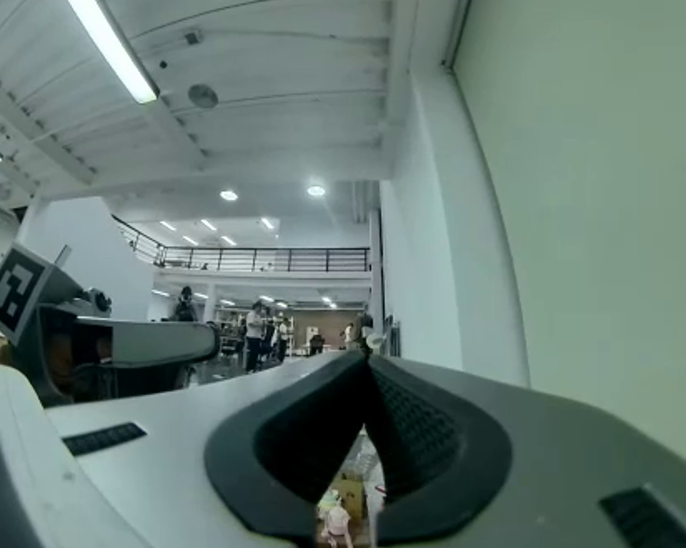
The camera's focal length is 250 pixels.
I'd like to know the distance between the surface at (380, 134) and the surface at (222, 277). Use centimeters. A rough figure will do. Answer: 382 cm
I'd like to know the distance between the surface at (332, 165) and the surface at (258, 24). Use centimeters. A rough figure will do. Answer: 128 cm
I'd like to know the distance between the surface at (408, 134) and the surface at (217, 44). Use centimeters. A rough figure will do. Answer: 134 cm
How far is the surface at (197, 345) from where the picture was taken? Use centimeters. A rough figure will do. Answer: 17 cm
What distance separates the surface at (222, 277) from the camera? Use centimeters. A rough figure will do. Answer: 447 cm
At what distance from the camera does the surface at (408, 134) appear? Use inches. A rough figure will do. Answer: 51 in
